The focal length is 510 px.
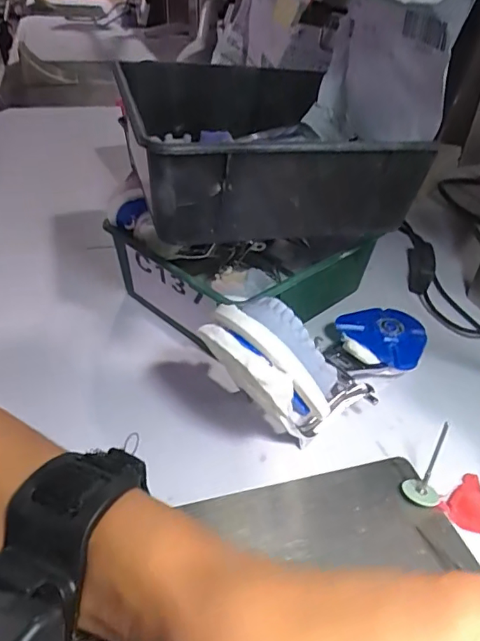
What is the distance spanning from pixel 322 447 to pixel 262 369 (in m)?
0.097

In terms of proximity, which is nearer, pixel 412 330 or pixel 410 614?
pixel 410 614

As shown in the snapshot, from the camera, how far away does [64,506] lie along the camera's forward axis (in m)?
0.174

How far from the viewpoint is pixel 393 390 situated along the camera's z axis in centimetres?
34.7

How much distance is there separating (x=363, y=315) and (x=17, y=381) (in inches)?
9.90

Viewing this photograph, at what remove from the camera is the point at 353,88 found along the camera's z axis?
0.376 metres

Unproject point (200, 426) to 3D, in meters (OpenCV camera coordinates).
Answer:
(-0.025, 0.067, 0.320)

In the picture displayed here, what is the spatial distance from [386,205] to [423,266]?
156mm

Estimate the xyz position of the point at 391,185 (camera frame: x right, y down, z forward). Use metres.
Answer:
(0.087, -0.078, 0.293)

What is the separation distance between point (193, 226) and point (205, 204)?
0.014 metres

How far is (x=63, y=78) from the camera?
0.958 m

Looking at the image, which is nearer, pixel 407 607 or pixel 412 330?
pixel 407 607

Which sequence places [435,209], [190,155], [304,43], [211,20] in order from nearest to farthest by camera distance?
[190,155] → [304,43] → [435,209] → [211,20]

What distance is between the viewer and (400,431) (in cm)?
31.9

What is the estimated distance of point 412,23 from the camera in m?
0.297

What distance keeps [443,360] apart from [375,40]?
228 millimetres

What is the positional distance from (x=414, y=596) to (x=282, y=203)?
0.205 meters

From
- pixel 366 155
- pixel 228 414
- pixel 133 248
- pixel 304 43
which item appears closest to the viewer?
pixel 366 155

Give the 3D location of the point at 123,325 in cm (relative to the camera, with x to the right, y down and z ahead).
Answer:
(-9.0, 0.4, 38.9)

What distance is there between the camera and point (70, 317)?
39.1 cm

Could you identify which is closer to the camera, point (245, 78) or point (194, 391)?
point (194, 391)

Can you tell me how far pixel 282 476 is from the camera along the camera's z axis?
288 mm

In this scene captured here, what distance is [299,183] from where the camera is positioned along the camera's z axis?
27.5 centimetres
